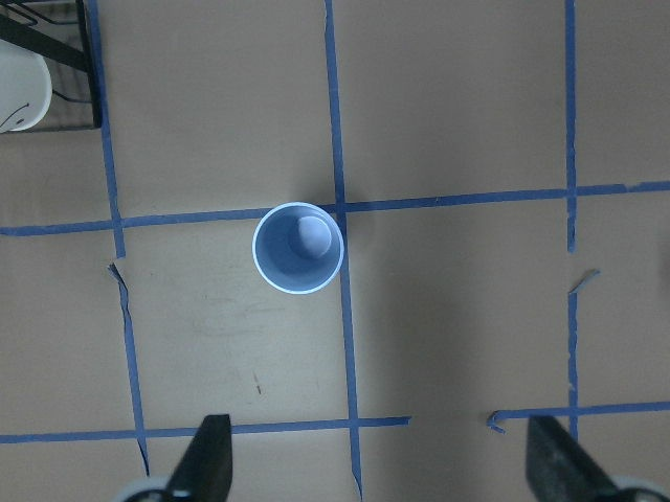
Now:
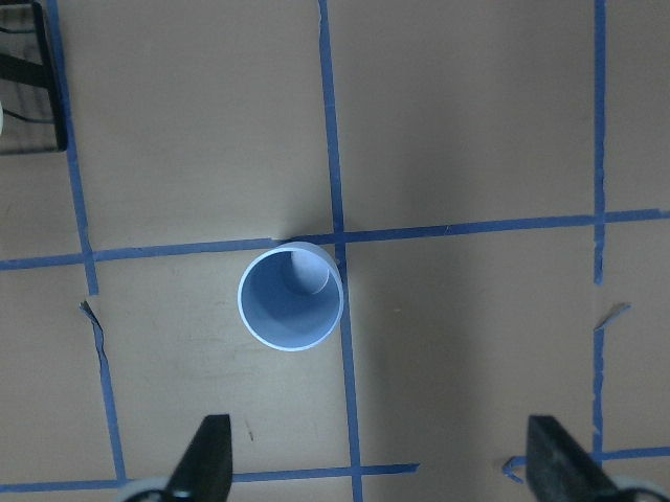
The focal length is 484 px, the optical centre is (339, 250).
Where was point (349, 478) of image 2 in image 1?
[347, 430]
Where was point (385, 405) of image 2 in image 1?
[379, 365]
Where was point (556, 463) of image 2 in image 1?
on the gripper
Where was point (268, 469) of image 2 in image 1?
[277, 422]
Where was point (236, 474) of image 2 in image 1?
[248, 427]
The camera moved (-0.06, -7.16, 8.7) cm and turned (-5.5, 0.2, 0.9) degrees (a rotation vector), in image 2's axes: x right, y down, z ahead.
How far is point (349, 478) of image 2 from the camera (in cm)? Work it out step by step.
Same point in image 1: (347, 430)
Lens distortion: small
With the camera's turn undone = (347, 430) rotated by (5.5, -0.2, -0.9) degrees = (347, 379)
Parallax in y = 379 - 478 = -99 px
Pixels from centre = 379 - 250 = 129 px
Depth = (focal length * move down - pixels from centre * move ahead) / parallax = (484 * (-7.16) - 129 * 8.7) / (-99) = (-3465.44 - 1122.3) / (-99) = -4587.74 / (-99) = 46.3 cm
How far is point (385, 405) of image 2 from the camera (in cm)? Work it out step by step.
Same point in image 1: (379, 365)
Lens distortion: small
With the camera's turn undone = (379, 365) rotated by (5.5, -0.2, -0.9) degrees = (378, 316)
Parallax in y = 316 - 405 = -89 px
Pixels from centre = 316 - 250 = 66 px
Depth = (focal length * move down - pixels from centre * move ahead) / parallax = (484 * (-7.16) - 66 * 8.7) / (-89) = (-3465.44 - 574.2) / (-89) = -4039.64 / (-89) = 45.4 cm
